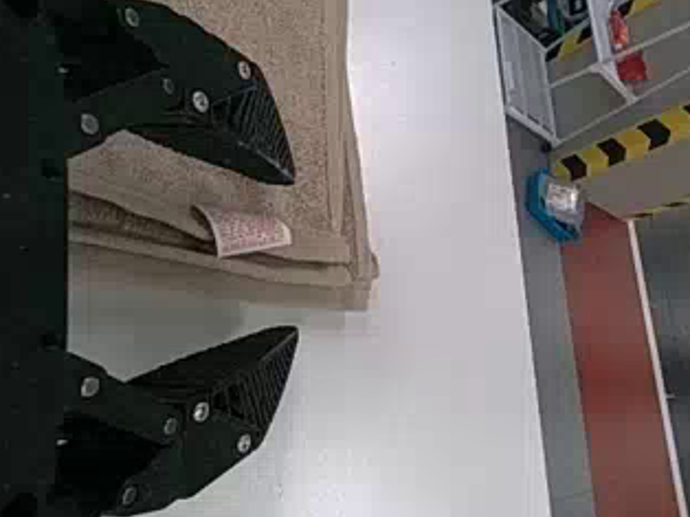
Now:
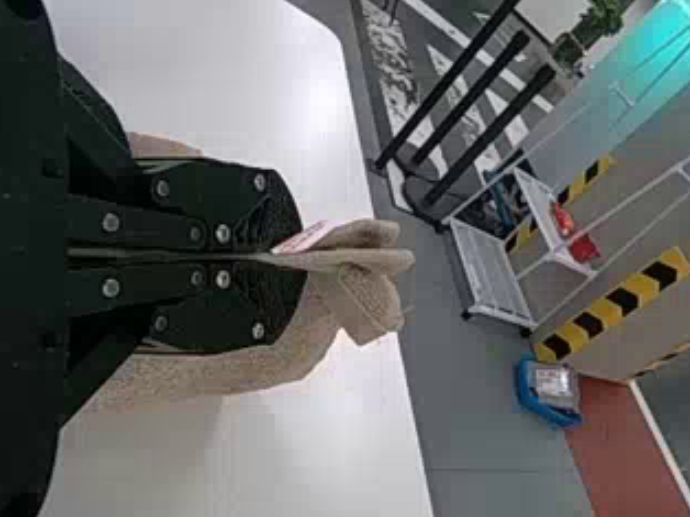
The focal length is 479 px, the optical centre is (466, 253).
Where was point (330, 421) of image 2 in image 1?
[434, 61]
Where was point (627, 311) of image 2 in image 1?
[655, 145]
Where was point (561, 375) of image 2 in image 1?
[572, 193]
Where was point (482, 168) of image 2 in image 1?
out of view
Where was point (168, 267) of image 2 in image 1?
moved
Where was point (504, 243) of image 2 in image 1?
[545, 50]
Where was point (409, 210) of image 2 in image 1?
out of view
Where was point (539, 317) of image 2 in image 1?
[563, 135]
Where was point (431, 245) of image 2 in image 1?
hidden
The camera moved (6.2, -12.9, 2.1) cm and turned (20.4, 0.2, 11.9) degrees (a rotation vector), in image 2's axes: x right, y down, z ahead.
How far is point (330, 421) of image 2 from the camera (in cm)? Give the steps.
Same point in image 1: (434, 61)
Lens distortion: small
With the camera's turn undone = (434, 61) rotated by (-20.4, -0.2, -11.9) degrees = (415, 250)
Parallax in y = 250 − 421 = -171 px
Pixels from centre = 250 − 253 = -3 px
Depth = (focal length × move down − pixels from centre × move ahead) ÷ parallax = (479 × (-12.9) − (-3) × 2.1) ÷ (-171) = (-6179.1 − (-6.3)) ÷ (-171) = -6172.8 ÷ (-171) = 36.1 cm
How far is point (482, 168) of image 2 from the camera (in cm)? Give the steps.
Same point in image 1: out of view, so can't triangulate
Depth ≈ 314.0 cm
